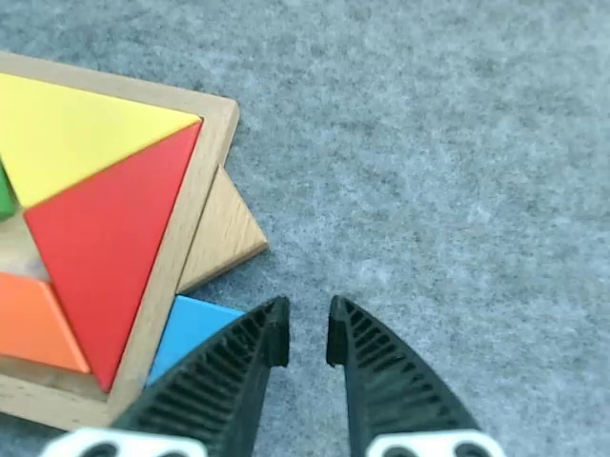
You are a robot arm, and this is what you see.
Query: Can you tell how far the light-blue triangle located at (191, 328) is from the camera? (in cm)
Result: I'd estimate 13.6 cm.
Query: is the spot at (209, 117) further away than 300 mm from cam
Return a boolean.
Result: false
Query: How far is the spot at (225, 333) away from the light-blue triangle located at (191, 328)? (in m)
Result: Around 0.037 m.
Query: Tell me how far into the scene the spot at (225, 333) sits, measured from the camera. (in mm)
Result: 104 mm or so.
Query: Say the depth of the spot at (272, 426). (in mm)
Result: About 136 mm from the camera.
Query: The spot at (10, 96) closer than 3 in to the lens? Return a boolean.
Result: false
